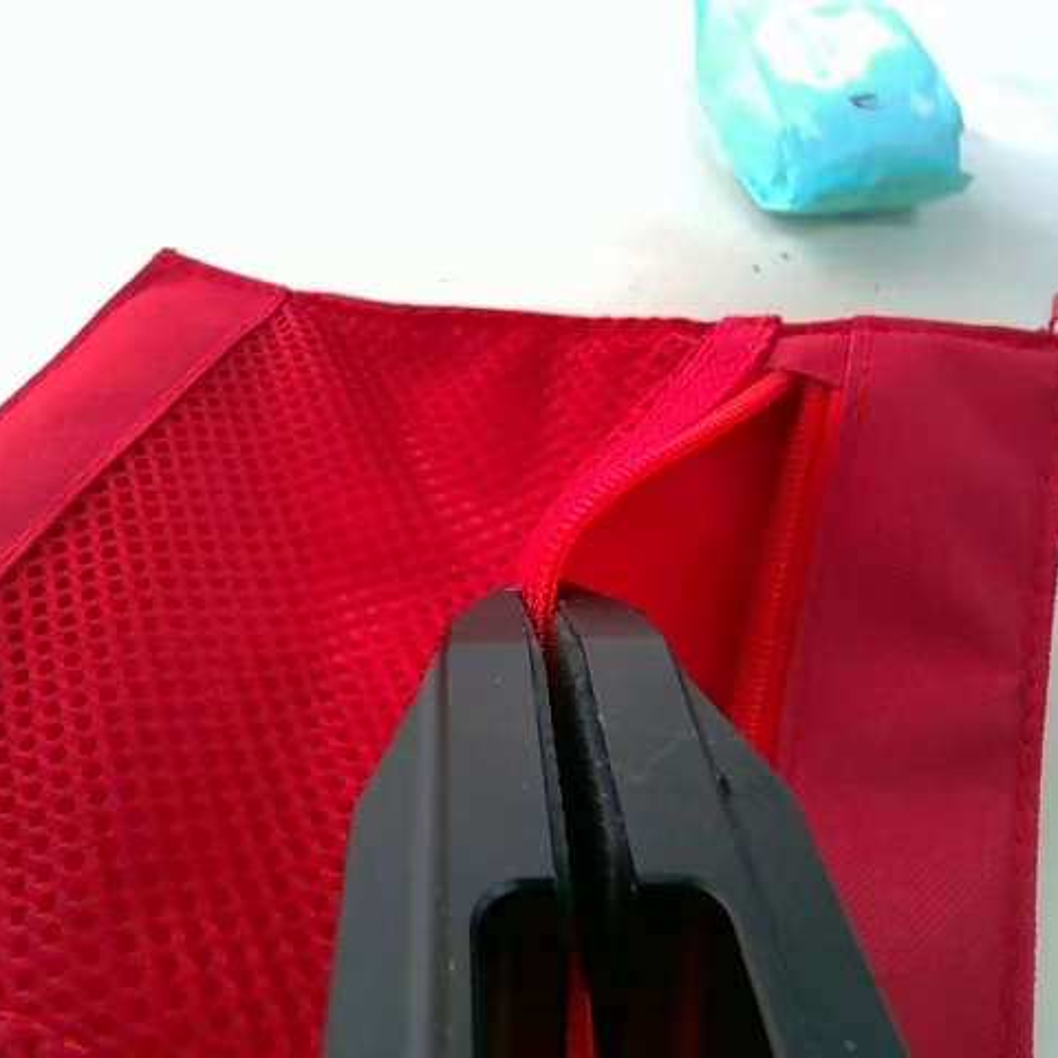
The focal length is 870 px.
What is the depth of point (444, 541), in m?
0.135
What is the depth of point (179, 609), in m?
0.126
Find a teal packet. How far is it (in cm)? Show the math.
Pixel: (836, 115)
Endpoints: (704, 106), (957, 106)
Size in pixels = 957 - 704 = 253 px
Actual size ~ 6.0 cm
Distance from the camera = focal length * actual size / size in pixels = 870 * 6.0 / 253 = 20.6 cm
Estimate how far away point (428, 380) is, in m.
0.153
